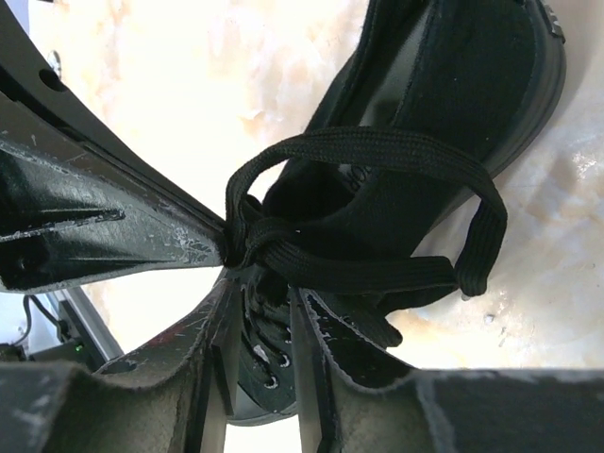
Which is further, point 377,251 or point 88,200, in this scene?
point 377,251

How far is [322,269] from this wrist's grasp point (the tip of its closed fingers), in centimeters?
2.6

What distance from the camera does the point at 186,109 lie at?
29.0cm

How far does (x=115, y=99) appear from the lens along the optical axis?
0.37m

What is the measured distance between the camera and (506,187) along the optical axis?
0.513 feet

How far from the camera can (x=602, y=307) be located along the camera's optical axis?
0.14 meters

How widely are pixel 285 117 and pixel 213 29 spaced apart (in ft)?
0.28

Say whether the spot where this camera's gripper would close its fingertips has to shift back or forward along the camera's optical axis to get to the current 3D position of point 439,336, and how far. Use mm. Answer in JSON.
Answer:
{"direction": "forward", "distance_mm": 35}

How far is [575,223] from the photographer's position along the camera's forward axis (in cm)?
14.4

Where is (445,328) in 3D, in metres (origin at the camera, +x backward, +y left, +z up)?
(-0.181, -0.062, -0.044)

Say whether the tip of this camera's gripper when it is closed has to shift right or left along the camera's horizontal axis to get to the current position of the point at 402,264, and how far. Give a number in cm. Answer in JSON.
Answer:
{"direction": "right", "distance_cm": 4.8}

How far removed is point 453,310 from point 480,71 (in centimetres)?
10.2

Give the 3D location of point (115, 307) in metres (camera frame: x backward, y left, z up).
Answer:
(-0.442, 0.209, -0.090)

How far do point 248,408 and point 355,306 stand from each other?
0.333 ft

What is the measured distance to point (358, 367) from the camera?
74mm

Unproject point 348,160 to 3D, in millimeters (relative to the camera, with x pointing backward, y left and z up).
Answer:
(-119, -13, 19)

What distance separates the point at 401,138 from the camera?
114mm

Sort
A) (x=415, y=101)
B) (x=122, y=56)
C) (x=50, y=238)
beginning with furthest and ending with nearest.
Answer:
(x=122, y=56), (x=50, y=238), (x=415, y=101)

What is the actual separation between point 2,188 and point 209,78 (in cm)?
16.8

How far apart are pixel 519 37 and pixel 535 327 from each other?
10.3 centimetres

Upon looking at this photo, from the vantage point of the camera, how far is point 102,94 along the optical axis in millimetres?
385

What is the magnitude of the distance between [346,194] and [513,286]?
0.237 ft

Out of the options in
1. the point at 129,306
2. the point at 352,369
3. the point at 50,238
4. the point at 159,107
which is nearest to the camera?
the point at 352,369

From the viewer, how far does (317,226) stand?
0.464 ft

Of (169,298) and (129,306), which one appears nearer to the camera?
(169,298)

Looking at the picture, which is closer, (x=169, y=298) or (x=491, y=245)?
(x=491, y=245)

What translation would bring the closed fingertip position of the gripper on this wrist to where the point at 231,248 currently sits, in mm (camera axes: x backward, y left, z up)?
(8, 10, 14)
